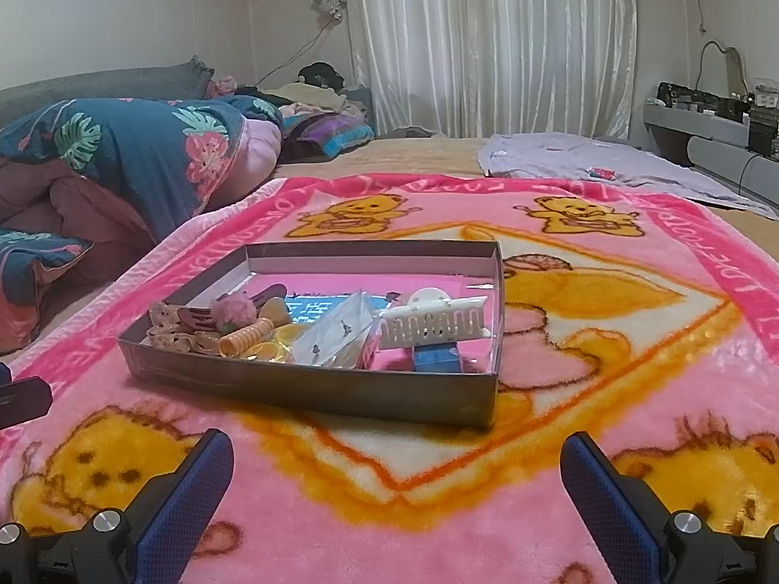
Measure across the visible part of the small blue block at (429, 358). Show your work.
Physical span ≈ 2.9 cm
Edge pixels: (413, 358), (459, 358)
Span in pixels = 459 - 413 = 46 px
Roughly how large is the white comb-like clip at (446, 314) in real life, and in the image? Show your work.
Physical span ≈ 6.5 cm
Edge pixels: (381, 321), (483, 311)
Span in pixels = √((483 - 381)² + (321 - 311)²) = 102 px
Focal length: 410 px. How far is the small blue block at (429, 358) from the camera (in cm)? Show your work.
Depth = focal length × physical span / span in pixels = 410 × 2.9 / 46 = 25.8 cm
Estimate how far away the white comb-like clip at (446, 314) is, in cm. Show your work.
Depth = focal length × physical span / span in pixels = 410 × 6.5 / 102 = 26.1 cm
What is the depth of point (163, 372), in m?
0.278
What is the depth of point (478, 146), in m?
1.346
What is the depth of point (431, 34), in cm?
220.0
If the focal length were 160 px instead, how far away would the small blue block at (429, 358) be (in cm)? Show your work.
Depth = focal length × physical span / span in pixels = 160 × 2.9 / 46 = 10.1 cm
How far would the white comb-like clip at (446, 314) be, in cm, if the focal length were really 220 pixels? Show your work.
Depth = focal length × physical span / span in pixels = 220 × 6.5 / 102 = 14.0 cm
